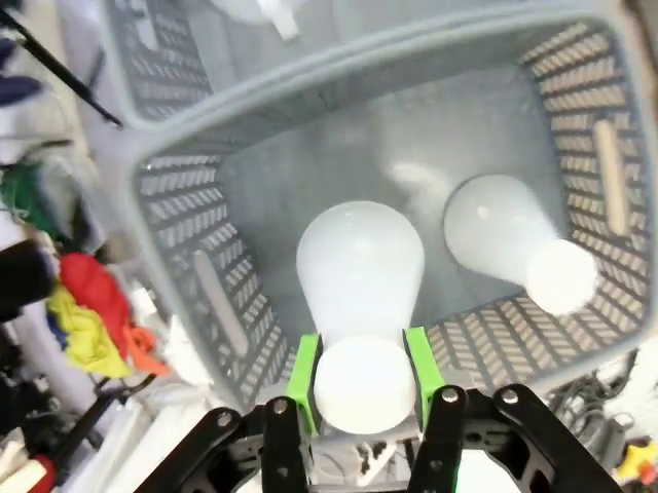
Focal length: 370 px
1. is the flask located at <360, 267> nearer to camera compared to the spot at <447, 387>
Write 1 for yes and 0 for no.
0
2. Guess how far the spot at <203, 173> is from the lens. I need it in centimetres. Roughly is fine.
It's roughly 27 cm from the lens.
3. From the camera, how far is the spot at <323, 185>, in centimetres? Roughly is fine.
It's about 30 cm away.
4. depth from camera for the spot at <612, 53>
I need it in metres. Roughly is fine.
Maybe 0.15 m.
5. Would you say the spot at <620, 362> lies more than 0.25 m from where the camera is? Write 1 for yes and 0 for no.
1
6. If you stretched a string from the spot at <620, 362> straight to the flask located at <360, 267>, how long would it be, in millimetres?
Around 589 mm, point to point.
